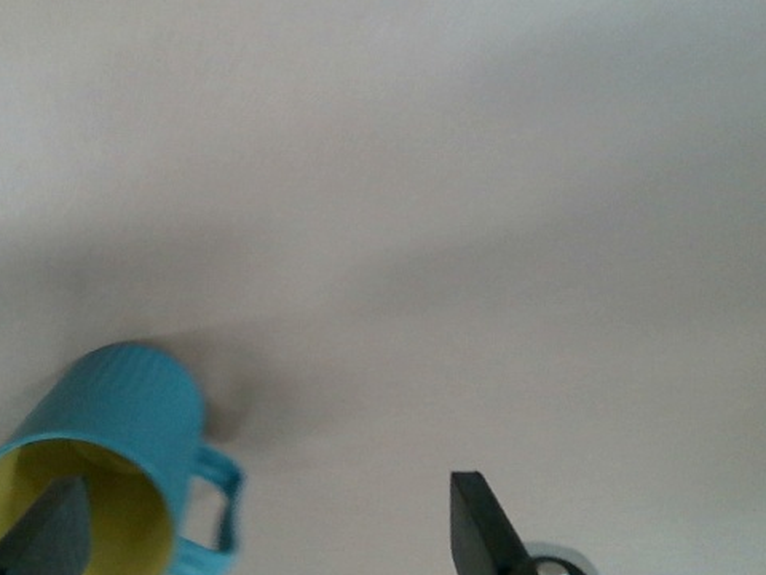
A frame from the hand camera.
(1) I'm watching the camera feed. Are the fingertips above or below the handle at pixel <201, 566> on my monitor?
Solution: above
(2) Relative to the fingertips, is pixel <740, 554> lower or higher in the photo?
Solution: lower
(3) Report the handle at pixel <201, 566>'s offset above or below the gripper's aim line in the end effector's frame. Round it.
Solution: down 7 cm
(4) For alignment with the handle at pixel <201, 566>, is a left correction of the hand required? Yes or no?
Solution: yes
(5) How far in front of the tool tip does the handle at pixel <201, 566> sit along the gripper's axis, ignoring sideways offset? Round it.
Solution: ~6 cm
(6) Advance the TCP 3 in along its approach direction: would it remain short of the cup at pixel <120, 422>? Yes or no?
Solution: no
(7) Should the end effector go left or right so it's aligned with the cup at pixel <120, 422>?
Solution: left
